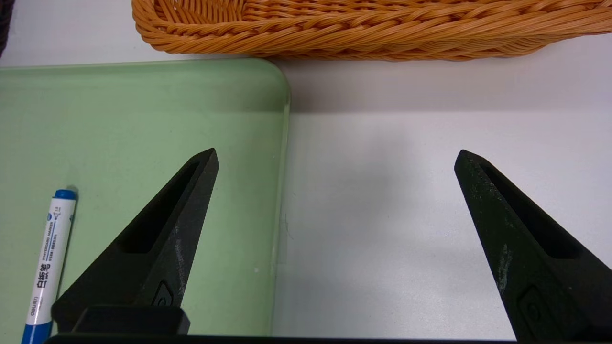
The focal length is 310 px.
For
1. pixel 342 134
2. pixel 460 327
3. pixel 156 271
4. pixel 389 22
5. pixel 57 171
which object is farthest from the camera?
pixel 57 171

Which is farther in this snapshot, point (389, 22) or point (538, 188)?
point (538, 188)

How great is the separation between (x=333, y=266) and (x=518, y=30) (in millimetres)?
172

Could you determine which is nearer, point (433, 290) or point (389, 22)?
point (389, 22)

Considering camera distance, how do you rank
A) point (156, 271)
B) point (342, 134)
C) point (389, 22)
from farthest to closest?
point (342, 134) > point (389, 22) > point (156, 271)

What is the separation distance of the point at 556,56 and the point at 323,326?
254 mm

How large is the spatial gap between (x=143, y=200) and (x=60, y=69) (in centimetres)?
16.6

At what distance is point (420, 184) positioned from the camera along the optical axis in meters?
0.22

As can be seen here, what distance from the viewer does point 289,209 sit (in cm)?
23.3

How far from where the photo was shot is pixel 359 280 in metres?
0.21

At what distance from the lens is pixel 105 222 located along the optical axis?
0.26 metres

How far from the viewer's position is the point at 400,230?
21.7 cm

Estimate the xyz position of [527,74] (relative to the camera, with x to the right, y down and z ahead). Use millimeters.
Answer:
(159, -74, 224)

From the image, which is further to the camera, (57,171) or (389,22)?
(57,171)

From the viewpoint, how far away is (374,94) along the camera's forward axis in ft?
0.79

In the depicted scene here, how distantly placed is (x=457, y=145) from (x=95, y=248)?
11.62 inches

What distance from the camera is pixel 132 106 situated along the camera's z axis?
27.5 centimetres

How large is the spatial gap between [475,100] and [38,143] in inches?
14.90

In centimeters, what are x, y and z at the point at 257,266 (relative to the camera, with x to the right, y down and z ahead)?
(-3.7, 6.7, 22.8)

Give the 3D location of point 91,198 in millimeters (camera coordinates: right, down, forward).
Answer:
(-186, 20, 264)

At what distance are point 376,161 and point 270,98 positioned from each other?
9.8 centimetres

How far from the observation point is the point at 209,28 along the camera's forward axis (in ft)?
0.55

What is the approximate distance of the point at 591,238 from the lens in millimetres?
196
